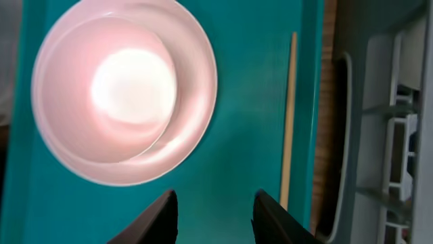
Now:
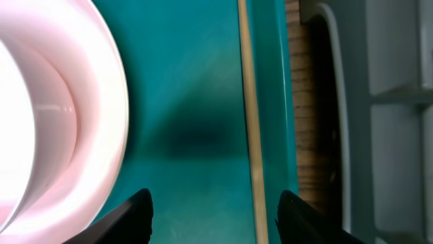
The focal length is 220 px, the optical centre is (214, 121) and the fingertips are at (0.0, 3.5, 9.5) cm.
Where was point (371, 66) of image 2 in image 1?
[365, 93]
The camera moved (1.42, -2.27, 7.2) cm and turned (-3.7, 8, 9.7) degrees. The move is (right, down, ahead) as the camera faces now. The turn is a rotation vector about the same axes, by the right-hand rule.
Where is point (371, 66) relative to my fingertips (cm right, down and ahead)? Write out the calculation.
Same point in image 1: (365, 93)
Lens distortion: small
Without the rotation = (365, 93) rotated by (3.7, -8, -9.7) degrees = (318, 60)
Shift in x = 318 - 371 = -53 px
Pixels from centre = 318 - 214 = 104 px
Depth = (focal length · move right - pixels from centre · move ahead) / shift = (220 · 1.42 - 104 · 7.2) / (-53) = (312.4 - 748.8) / (-53) = -436.4 / (-53) = 8.2 cm
Right of the camera = (x - centre x) · depth / focal length = (371 - 214) · 8.2 / 220 = 5.9 cm
Down from the camera = (y - centre y) · depth / focal length = (66 - 121) · 8.2 / 220 = -2.0 cm
Offset = (right, down, depth) - fingertips = (5.9, -2.0, 8.2) - (0.0, 3.5, 9.5) = (5.9, -5.5, -1.3) cm
Between the fingers? no
